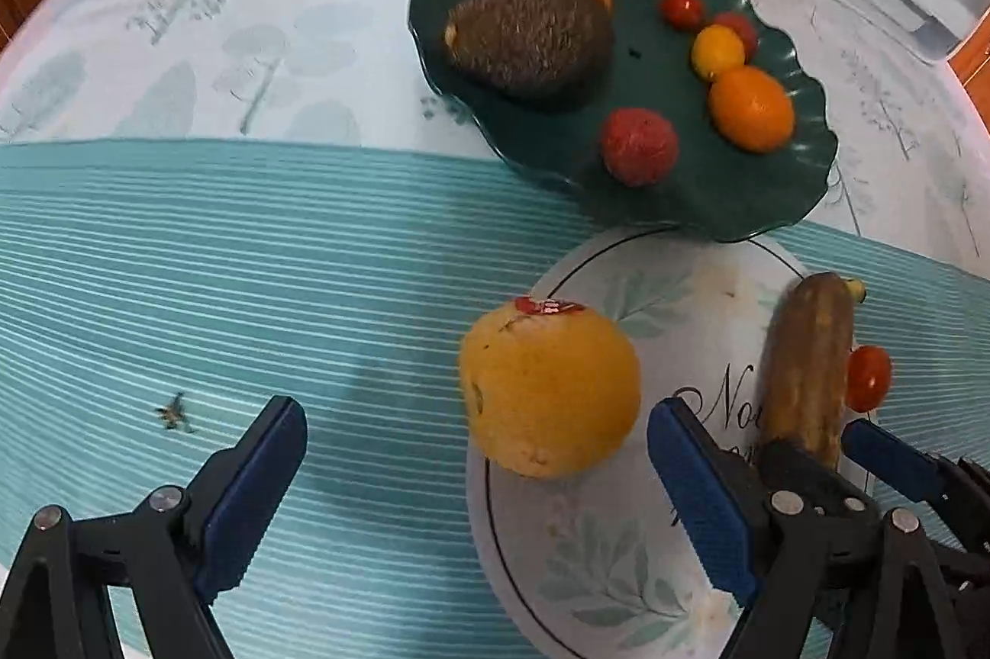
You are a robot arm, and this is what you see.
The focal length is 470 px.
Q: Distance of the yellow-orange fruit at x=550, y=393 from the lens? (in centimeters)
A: 11.4 cm
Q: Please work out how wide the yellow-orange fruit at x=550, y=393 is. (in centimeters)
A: 4.9 cm
